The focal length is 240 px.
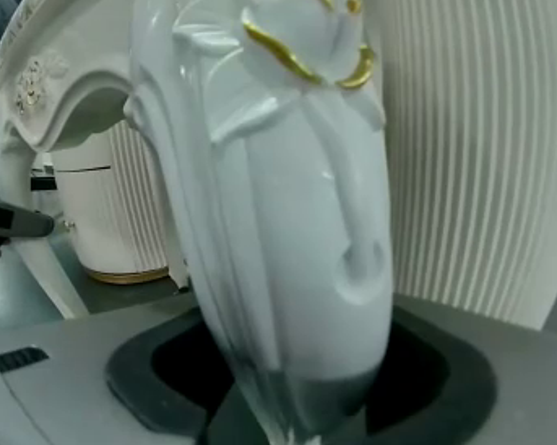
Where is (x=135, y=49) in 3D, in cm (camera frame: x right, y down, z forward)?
(-4.6, -5.1, 5.9)

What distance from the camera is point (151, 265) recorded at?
451mm

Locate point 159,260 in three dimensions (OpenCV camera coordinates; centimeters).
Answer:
(-22.3, 7.7, 45.2)

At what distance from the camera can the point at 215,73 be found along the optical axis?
0.167 ft

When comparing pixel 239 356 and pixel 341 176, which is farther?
pixel 239 356

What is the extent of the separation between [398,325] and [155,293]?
0.468 m

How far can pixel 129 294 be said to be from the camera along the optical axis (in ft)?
1.433

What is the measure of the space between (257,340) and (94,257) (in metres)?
0.508

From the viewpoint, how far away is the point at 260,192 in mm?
56

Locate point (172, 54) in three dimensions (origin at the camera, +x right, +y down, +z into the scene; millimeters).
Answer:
(-30, -45, 55)

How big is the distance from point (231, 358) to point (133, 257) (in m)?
0.441

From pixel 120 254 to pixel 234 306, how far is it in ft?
1.520

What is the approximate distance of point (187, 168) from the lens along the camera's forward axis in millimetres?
62

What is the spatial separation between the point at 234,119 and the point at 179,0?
45 millimetres

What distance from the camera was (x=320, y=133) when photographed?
0.169 ft

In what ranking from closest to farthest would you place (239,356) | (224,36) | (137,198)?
1. (224,36)
2. (239,356)
3. (137,198)

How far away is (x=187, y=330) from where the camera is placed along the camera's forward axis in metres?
0.076

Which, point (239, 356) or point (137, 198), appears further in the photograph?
point (137, 198)

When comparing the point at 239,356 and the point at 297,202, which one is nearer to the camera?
the point at 297,202

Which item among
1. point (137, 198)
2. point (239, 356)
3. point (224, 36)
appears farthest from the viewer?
point (137, 198)

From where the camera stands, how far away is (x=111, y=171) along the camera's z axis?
37.0 centimetres

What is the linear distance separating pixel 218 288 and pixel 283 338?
0.91 inches

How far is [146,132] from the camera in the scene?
6.7 centimetres
